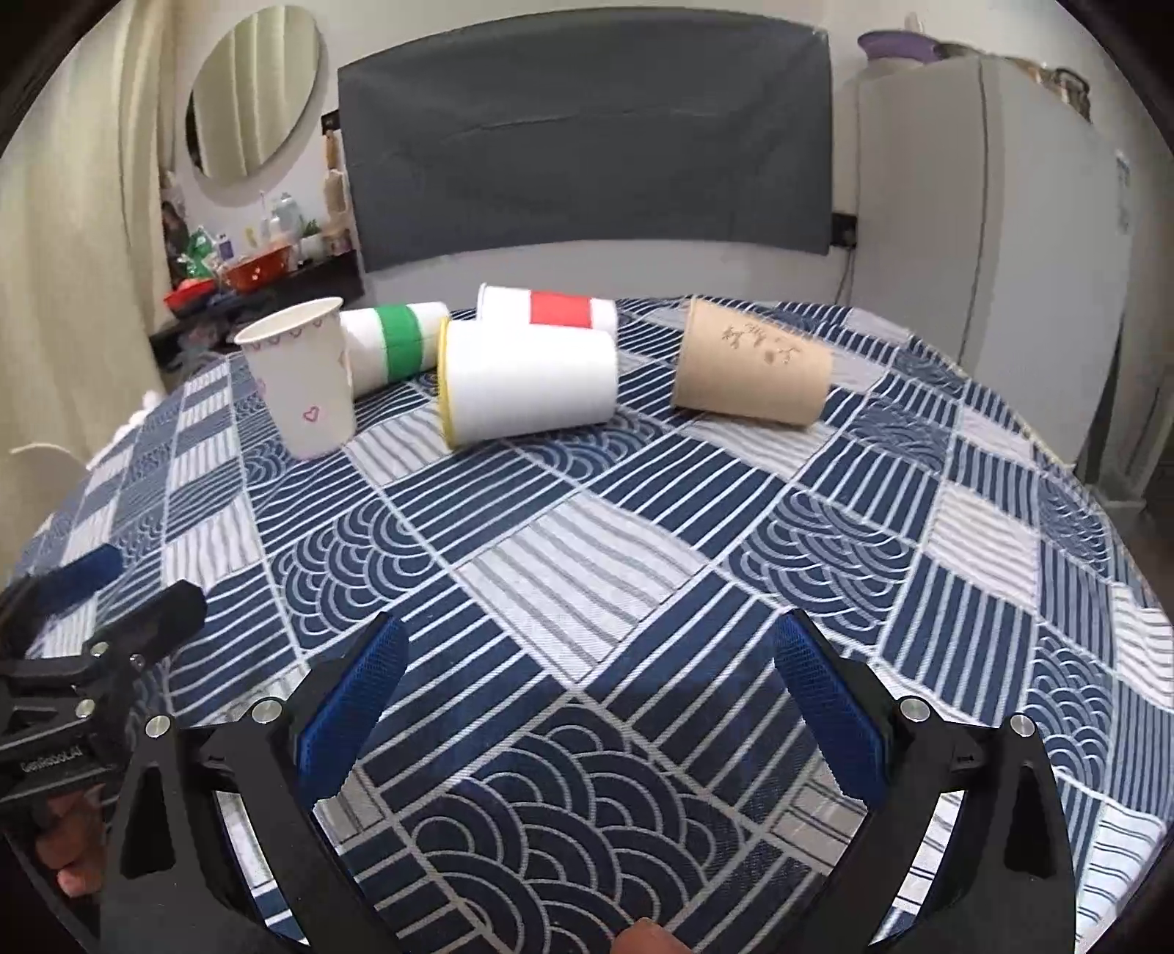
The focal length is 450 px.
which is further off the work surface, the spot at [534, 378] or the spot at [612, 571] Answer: the spot at [534, 378]
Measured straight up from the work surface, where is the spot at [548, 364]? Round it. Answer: 5 centimeters
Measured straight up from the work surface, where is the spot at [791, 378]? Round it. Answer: 4 centimeters
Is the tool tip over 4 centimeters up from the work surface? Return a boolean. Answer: false
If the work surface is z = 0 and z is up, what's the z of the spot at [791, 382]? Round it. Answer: 3 centimeters
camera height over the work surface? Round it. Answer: 13 centimeters
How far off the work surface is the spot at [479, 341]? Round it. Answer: 6 centimeters
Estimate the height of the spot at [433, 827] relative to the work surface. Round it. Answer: 0 centimeters
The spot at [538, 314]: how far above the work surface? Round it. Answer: 5 centimeters
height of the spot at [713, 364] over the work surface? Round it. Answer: 4 centimeters
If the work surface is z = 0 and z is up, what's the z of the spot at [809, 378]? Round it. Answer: 4 centimeters
